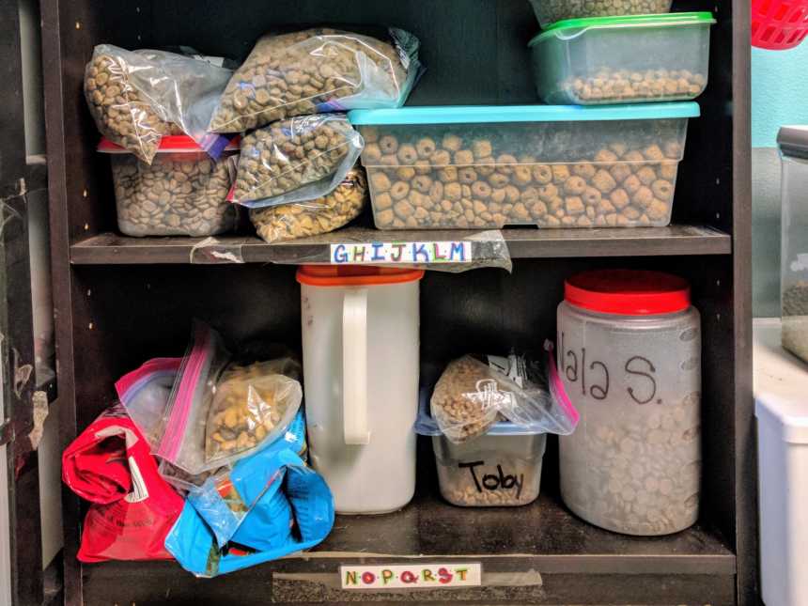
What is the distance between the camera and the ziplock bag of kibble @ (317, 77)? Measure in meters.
1.228 meters.
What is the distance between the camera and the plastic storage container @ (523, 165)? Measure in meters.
1.261 meters.
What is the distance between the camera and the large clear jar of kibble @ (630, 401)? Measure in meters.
1.268 meters.
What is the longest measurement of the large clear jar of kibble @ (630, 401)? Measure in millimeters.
268 millimeters.
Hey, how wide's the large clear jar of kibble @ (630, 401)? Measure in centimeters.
12.8 centimeters.
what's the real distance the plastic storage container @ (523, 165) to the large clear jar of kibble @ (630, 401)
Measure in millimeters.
261 millimeters.
